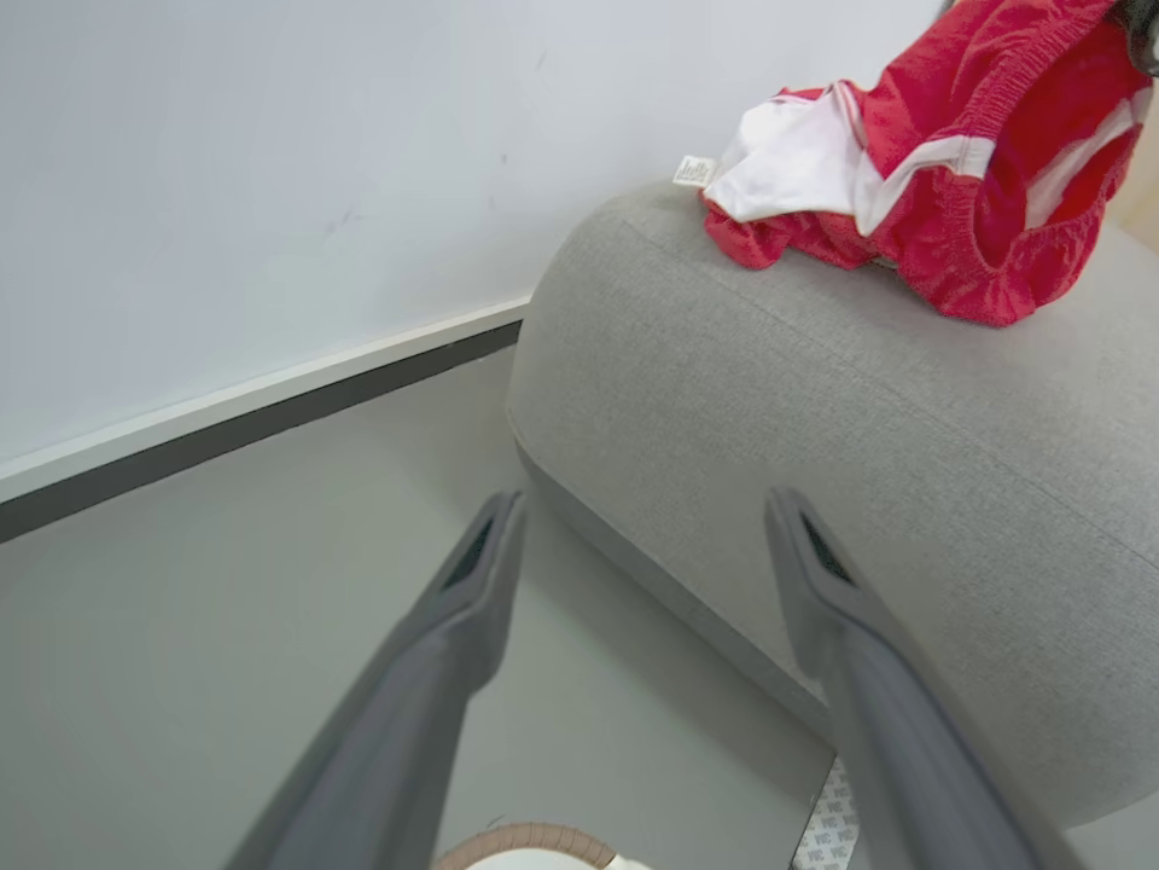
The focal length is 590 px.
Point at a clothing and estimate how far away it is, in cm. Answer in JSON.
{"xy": [945, 170], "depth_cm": 33.1}
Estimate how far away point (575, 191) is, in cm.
73.9
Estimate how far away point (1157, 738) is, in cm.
31.6
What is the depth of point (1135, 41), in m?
0.286
